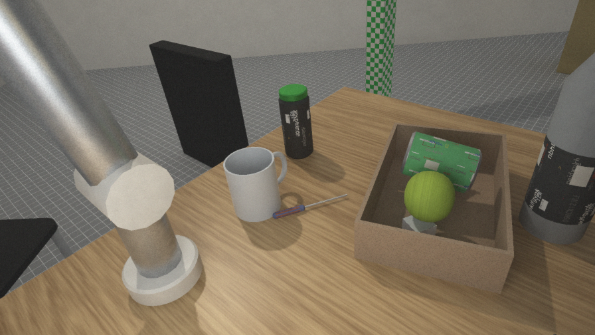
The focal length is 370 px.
Between the can at [442, 159] and the jar at [296, 120], the one that comes first in depth is the can.
Going straight from the jar at [296, 120] to the mug at [256, 187] covers 19.4 cm.
The camera sees the screwdriver at [299, 209] at a depth of 65.3 cm.
Relative to the camera, the spot at pixel [444, 202] sits at a depth of 51.0 cm.
